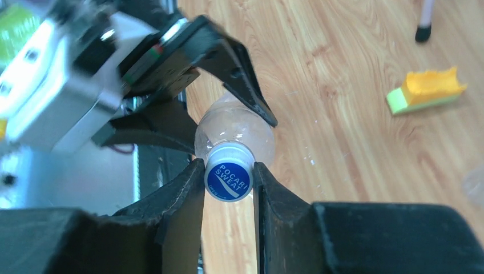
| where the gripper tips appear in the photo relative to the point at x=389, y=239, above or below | above |
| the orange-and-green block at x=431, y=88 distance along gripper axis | 0.172 m |
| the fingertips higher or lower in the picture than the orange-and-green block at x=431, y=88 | lower |
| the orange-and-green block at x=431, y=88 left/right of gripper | right |
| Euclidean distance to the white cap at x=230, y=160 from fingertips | 0.013 m |
